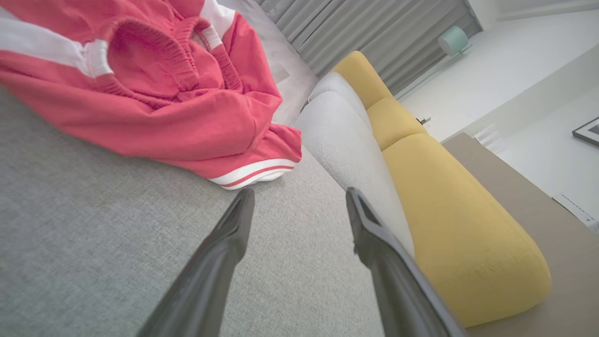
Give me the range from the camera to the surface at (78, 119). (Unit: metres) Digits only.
0.12

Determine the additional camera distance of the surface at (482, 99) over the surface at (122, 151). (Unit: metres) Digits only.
1.70

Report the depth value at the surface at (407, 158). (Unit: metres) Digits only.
1.42

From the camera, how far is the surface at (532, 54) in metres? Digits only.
1.79

